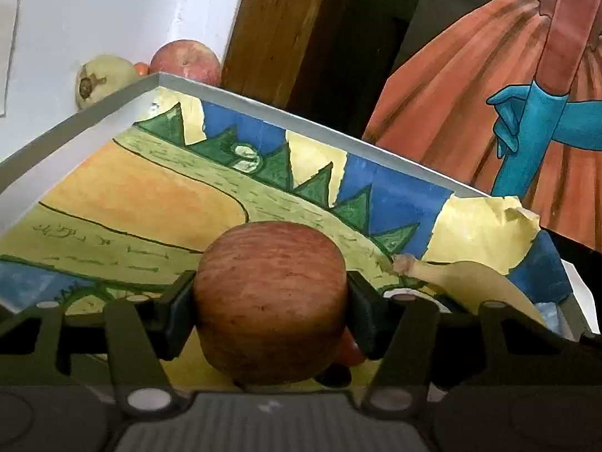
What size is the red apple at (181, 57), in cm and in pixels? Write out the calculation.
Physical size ≈ 6.1 cm
Opposite edges: (155, 52), (221, 66)
Size in the image = √((221 - 155)² + (66 - 52)²) = 67 px
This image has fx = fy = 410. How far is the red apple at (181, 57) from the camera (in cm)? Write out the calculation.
Distance from the camera = focal length · physical size / size in the image = 410 · 6.1 / 67 = 37.3 cm
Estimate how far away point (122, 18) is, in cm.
32.0
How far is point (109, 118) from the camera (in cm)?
27.9
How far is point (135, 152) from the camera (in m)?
0.282
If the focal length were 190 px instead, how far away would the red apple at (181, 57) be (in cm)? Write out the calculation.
Distance from the camera = focal length · physical size / size in the image = 190 · 6.1 / 67 = 17.3 cm
